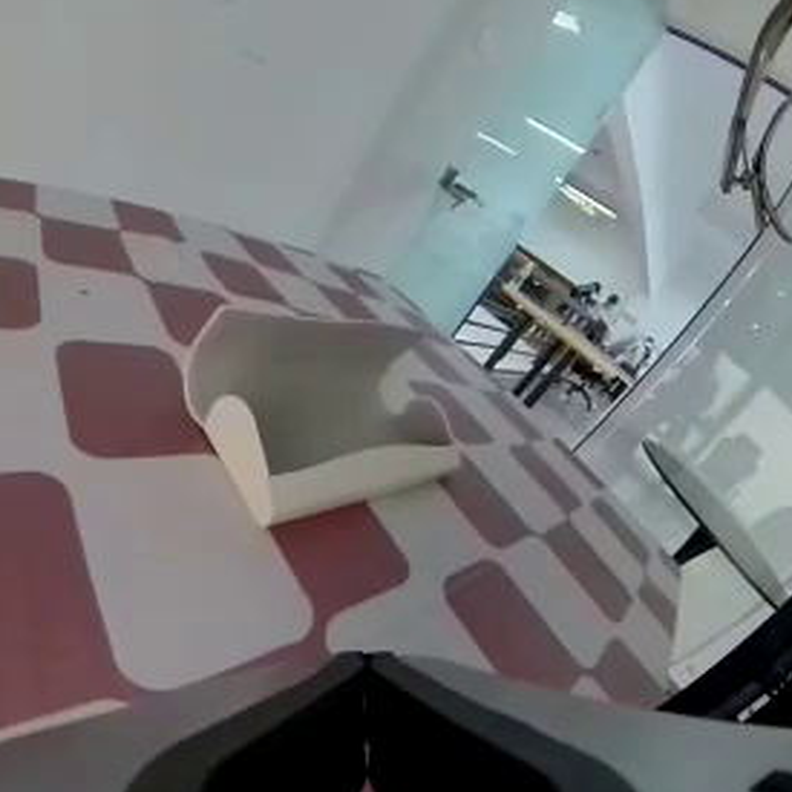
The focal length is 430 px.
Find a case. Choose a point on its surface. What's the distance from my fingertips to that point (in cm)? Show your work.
Where the fingertips would meet: at (388, 640), depth: about 11.0 cm
Case: at (306, 421), depth: about 25.0 cm
Forward = object depth - fingertip depth = 25.0 - 11.0 = 14.0 cm
Right of the fingertips: about -3.8 cm
Down from the fingertips: about -6.4 cm
Total distance = sqrt(forward^2 + right^2 + down^2) = sqrt(14.0^2 + (-3.8)^2 + (-6.4)^2) = 15.9 cm
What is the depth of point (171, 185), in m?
0.896
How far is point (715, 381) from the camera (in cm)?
178.4
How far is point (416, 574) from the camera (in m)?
0.204
